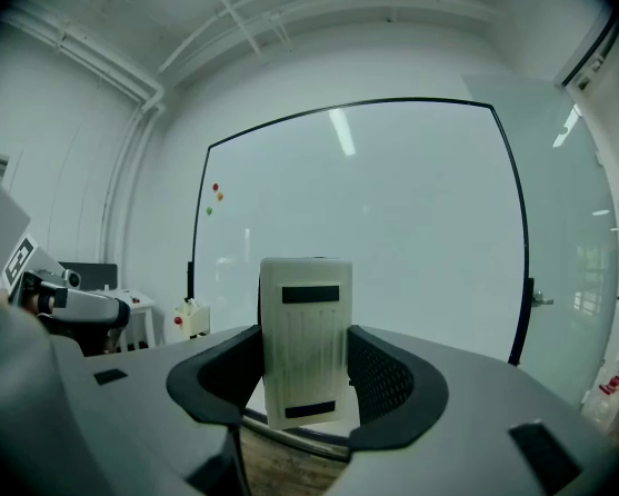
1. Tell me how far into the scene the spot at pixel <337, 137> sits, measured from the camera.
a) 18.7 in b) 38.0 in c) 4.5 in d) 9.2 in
a
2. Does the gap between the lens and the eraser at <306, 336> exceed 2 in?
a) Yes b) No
a
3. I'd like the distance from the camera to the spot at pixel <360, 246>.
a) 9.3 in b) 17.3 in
b
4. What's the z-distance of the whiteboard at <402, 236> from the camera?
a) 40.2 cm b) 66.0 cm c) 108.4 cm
a
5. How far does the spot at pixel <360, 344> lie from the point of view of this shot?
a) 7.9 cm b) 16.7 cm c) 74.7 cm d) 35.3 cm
a
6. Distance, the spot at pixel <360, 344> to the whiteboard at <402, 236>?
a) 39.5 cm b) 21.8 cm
a
